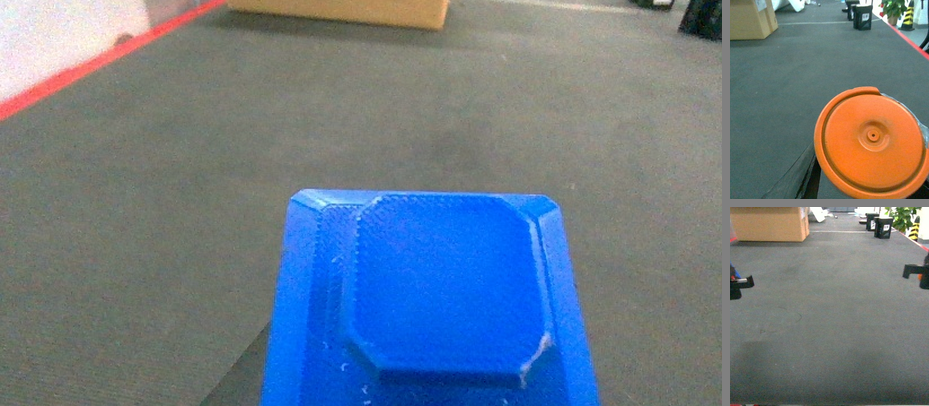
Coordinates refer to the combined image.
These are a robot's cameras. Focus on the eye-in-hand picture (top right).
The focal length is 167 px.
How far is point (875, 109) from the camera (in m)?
0.068
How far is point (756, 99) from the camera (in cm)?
47.7
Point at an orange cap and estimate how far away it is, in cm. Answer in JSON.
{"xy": [873, 143], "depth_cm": 6.6}
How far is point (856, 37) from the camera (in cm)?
92.1
